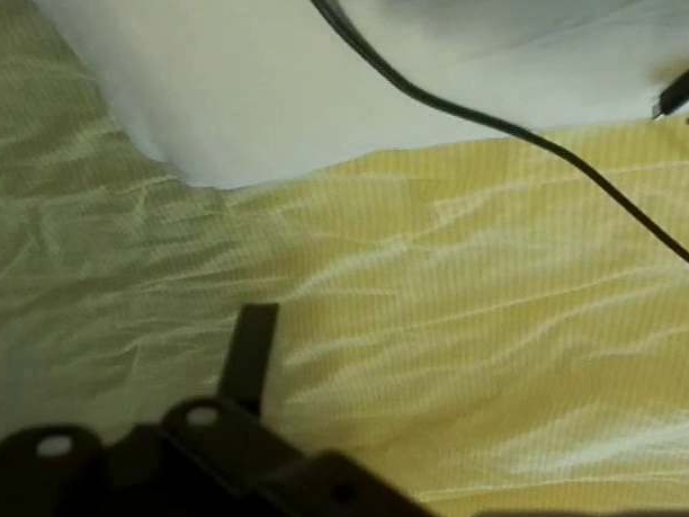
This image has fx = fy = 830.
how far is pixel 52,439 from pixel 291,468 in real life

3.3 cm.

What depth would a depth sensor at the camera report for pixel 288,433?

110.4 cm.

Give me the range from the camera to pixel 406,509.

9.0 cm.

From the camera's point of view, which is nearer: pixel 291,165 or pixel 291,468?

Pixel 291,468.

Can you tell me whether pixel 52,439 or pixel 640,266 is closer to the camera?

Pixel 52,439.

Estimate the distance from the camera to pixel 620,484.

95.9 cm.

From pixel 640,266, how far is pixel 288,433?

57.5 cm.

